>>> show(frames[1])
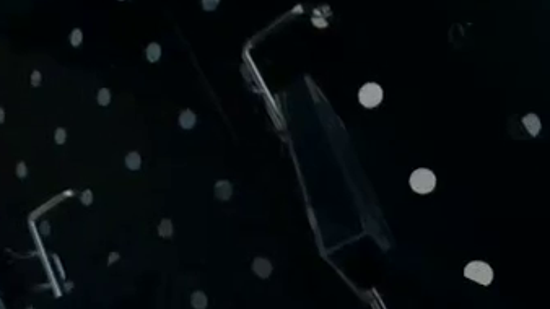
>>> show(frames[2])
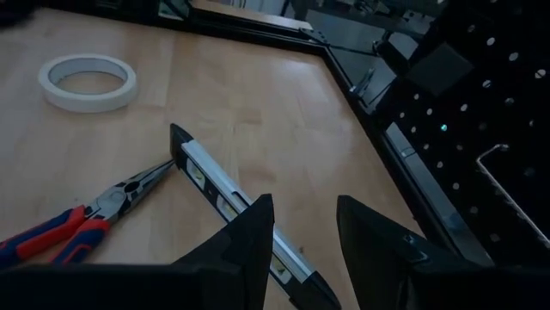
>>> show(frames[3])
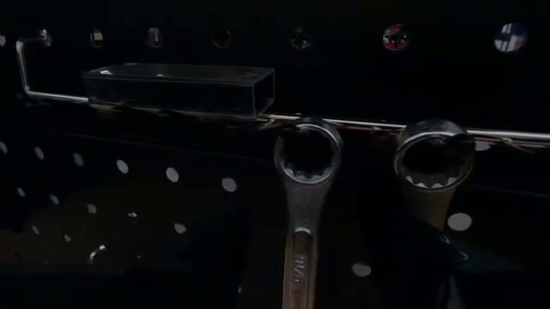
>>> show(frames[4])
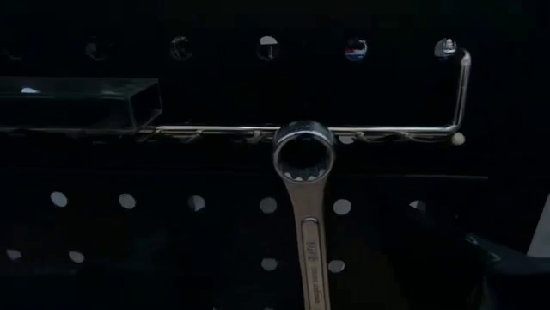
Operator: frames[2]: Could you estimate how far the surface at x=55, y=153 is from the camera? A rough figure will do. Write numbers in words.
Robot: two hundred sixty-eight millimetres
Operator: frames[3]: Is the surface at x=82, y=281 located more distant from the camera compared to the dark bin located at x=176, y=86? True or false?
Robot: false
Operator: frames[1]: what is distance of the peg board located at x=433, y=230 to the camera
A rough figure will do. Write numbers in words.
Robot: one hundred seventy millimetres
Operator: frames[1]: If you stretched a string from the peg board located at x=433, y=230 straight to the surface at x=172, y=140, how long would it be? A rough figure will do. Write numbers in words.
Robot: one hundred three millimetres
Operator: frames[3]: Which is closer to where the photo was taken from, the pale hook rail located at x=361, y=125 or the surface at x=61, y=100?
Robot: the pale hook rail located at x=361, y=125
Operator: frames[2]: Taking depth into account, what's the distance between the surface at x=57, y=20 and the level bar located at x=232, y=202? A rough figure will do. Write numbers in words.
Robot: four hundred thirty-one millimetres
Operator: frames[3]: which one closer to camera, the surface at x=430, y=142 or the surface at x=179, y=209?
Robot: the surface at x=430, y=142
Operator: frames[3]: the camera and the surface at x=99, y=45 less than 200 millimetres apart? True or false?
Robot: true
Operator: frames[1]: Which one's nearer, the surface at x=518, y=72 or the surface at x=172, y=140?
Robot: the surface at x=518, y=72
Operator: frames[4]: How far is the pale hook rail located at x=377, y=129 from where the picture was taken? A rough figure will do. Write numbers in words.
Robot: ninety-seven millimetres
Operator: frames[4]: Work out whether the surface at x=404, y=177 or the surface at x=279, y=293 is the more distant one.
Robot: the surface at x=279, y=293
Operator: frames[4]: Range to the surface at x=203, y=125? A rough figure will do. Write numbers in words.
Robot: one hundred eight millimetres
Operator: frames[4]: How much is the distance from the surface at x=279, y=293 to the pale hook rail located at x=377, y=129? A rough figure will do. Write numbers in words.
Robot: ninety-four millimetres
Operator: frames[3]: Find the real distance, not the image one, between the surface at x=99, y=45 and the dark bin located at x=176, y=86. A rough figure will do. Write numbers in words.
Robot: sixty-six millimetres
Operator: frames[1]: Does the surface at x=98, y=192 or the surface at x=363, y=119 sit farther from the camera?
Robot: the surface at x=98, y=192
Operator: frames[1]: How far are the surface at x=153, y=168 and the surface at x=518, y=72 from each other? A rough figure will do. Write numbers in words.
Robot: one hundred thirty-four millimetres
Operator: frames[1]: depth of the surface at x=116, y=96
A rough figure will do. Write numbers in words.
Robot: two hundred twenty-two millimetres
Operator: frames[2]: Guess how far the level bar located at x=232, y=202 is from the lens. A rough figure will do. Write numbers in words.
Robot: two hundred forty-four millimetres
